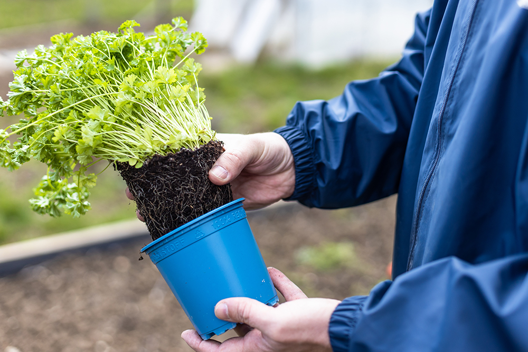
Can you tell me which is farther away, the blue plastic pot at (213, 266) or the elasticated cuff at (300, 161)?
The elasticated cuff.
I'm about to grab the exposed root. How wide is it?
0.092 metres.
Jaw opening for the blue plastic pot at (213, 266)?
0.113 metres.
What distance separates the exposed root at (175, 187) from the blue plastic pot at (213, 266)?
0.085 metres.
